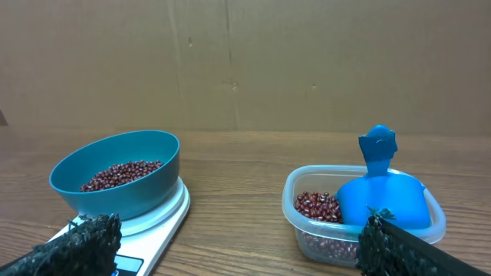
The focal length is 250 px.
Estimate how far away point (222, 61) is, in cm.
59.5
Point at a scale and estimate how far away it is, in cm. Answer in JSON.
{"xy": [149, 230], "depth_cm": 31.8}
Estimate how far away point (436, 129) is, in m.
0.550
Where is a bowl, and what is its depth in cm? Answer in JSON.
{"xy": [128, 199], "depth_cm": 29.1}
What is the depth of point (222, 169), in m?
0.487
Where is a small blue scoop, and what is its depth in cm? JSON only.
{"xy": [384, 190], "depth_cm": 23.9}
